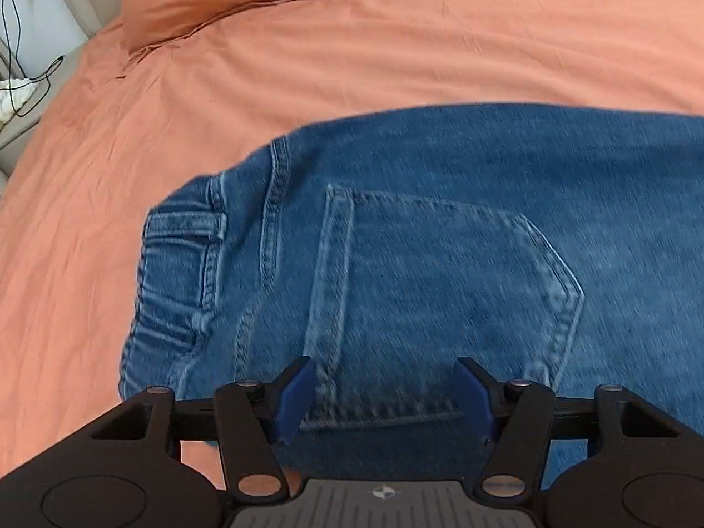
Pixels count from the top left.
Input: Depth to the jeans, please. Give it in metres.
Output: 0.20
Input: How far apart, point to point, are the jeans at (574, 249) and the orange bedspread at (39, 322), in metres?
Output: 0.43
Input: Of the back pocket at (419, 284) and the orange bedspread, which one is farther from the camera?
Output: orange bedspread
